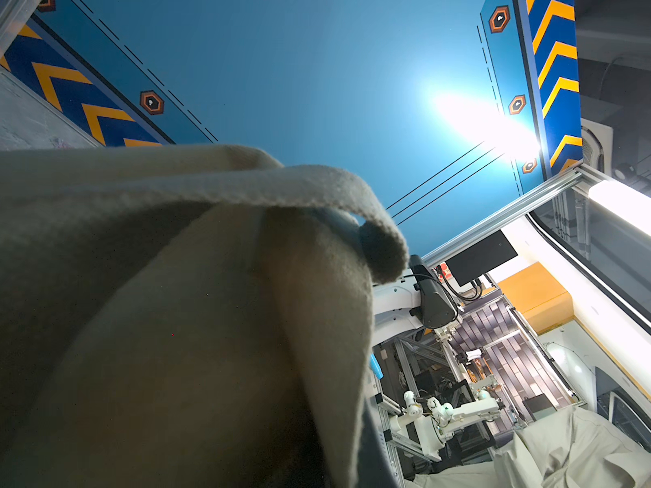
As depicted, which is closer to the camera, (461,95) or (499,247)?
(461,95)

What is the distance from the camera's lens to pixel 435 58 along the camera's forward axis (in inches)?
22.19

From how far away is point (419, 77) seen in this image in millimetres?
586

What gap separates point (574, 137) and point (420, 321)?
0.652 meters

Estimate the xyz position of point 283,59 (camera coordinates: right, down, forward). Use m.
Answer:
(-0.084, -0.352, 0.554)

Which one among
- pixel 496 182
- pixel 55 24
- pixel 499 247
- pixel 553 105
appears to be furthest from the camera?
pixel 499 247

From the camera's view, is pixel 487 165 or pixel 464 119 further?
pixel 487 165

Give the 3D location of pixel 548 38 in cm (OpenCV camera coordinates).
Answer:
(48.2, -41.5, 54.8)

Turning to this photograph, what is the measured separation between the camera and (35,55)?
21.04 inches

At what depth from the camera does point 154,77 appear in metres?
0.565

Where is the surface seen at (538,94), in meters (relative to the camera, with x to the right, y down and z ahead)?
(0.516, -0.339, 0.616)

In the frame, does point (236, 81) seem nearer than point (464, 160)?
Yes

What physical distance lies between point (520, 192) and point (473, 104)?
33.1 cm

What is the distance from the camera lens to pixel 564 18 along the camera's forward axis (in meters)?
0.526

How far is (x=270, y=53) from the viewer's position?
54.7cm

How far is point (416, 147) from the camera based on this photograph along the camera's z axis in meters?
0.683

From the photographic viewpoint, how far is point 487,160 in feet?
2.352

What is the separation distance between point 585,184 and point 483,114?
38.0 centimetres

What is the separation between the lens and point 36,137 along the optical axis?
482 mm

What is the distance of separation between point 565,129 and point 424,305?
2.039ft

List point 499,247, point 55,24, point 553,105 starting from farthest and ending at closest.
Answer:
point 499,247, point 553,105, point 55,24

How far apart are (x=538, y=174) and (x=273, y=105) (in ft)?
2.483

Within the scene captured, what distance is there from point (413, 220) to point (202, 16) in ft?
2.211
